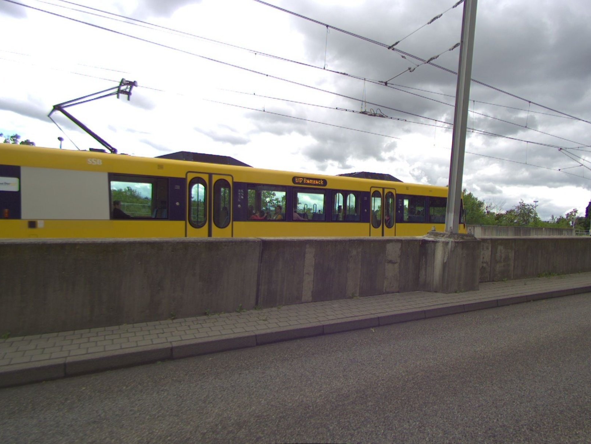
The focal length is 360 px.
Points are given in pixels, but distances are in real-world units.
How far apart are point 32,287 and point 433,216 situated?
1576 centimetres

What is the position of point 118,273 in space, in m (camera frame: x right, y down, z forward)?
(-2.26, 0.63, 4.79)

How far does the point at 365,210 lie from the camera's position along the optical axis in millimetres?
16655

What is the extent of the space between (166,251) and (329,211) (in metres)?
10.1

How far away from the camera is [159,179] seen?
12815 mm

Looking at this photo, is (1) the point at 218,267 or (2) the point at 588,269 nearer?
(1) the point at 218,267

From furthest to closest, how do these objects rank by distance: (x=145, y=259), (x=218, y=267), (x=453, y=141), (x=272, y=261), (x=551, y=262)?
(x=551, y=262)
(x=453, y=141)
(x=272, y=261)
(x=218, y=267)
(x=145, y=259)

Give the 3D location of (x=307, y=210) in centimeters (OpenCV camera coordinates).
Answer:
(45, -39, 1308)

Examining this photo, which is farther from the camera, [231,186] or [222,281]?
[231,186]

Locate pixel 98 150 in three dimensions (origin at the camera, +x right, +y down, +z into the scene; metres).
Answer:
(-5.14, -1.79, 9.80)

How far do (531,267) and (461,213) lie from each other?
8686mm

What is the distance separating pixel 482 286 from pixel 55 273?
760 cm

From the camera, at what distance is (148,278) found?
4.94 m

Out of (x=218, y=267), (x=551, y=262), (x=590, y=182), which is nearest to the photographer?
(x=218, y=267)

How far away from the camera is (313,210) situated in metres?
15.6

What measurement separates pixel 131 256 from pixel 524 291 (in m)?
7.55

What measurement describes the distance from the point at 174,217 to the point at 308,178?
4868 millimetres

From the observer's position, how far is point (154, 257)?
499 cm

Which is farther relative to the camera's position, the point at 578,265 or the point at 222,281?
the point at 578,265

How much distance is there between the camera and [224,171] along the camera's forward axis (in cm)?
1150

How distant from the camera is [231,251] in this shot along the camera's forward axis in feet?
18.0

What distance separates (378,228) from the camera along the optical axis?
14.9 meters

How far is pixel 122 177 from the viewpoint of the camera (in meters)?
12.3
